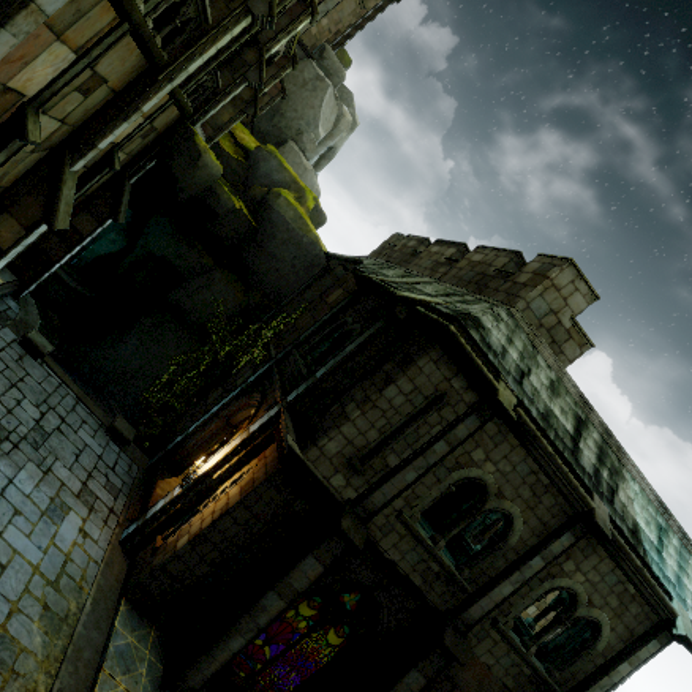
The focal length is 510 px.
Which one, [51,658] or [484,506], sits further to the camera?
[484,506]

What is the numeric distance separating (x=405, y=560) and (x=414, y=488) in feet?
5.78

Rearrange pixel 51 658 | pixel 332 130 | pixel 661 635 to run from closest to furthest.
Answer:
1. pixel 51 658
2. pixel 661 635
3. pixel 332 130

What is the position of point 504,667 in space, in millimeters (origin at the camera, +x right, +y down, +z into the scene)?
(3689, 7644, 13803)

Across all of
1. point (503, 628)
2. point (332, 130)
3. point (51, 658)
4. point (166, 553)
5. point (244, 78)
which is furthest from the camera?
point (332, 130)

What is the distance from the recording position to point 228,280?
22.1 meters

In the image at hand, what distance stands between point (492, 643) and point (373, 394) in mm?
6979

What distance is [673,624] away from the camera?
46.1 feet

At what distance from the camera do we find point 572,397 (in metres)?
13.6

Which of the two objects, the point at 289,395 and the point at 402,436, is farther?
the point at 289,395

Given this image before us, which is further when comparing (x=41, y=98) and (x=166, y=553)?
(x=166, y=553)

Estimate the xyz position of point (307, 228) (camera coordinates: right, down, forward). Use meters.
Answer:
(-1.91, -5.61, 23.17)

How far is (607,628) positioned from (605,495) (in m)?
3.29

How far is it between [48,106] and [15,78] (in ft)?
5.41

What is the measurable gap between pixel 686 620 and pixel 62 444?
16509 millimetres

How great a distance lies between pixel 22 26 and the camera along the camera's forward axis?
4956 millimetres

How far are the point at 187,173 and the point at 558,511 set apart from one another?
48.3 feet

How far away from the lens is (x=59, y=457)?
13151 millimetres

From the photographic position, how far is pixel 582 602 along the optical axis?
45.1 feet

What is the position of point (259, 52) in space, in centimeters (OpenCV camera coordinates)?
(-290, -983, 1566)

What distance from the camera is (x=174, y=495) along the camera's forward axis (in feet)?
43.5

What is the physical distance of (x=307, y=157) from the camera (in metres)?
30.1

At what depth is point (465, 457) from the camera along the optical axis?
12048mm
